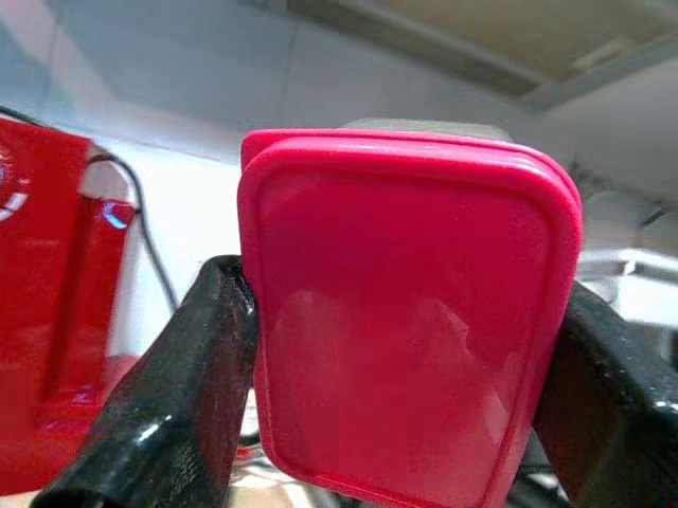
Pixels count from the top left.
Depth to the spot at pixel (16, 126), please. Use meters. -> 0.315 meters
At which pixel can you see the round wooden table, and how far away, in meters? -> not found
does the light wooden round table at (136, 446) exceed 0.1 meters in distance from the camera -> not found
